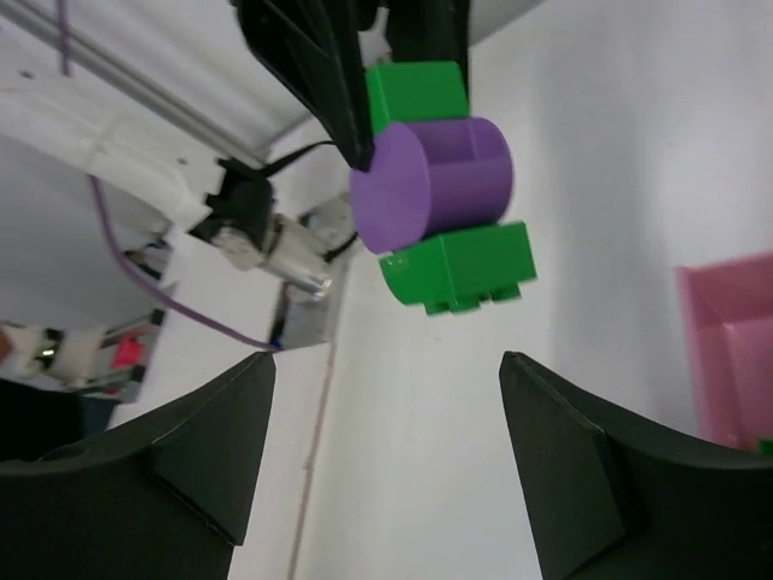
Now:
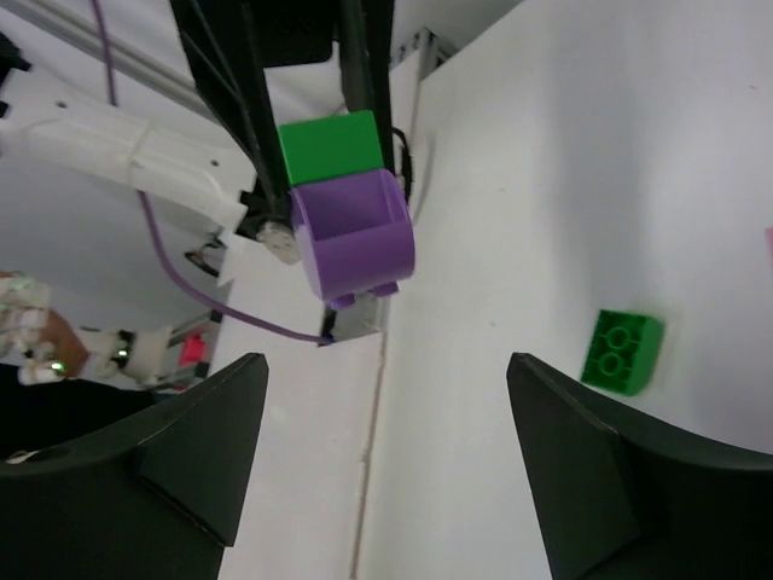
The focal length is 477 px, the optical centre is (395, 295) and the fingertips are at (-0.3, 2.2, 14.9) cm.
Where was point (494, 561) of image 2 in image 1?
[430, 563]
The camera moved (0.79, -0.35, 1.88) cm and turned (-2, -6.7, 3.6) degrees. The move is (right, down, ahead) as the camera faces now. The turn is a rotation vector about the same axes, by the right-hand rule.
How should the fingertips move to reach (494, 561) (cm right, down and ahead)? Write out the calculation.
Same point in image 1: (430, 563)
Lens distortion: small
With the camera's turn undone = (430, 563) rotated by (2, 6.7, -3.6) degrees = (502, 541)
Parallax in y = 541 - 561 = -20 px
Pixels from centre = 541 - 295 = 246 px
Depth = (focal length * move down - pixels from centre * move ahead) / parallax = (477 * (-0.35) - 246 * 1.88) / (-20) = (-166.95 - 462.48) / (-20) = -629.43 / (-20) = 31.5 cm
Right of the camera ≈ 6.6 cm
Down from the camera ≈ 17.8 cm
Offset = (right, down, depth) - fingertips = (6.6, 17.8, 31.5) - (-0.3, 2.2, 14.9) = (6.9, 15.6, 16.6) cm
Would closing now pinch that exact spot? no
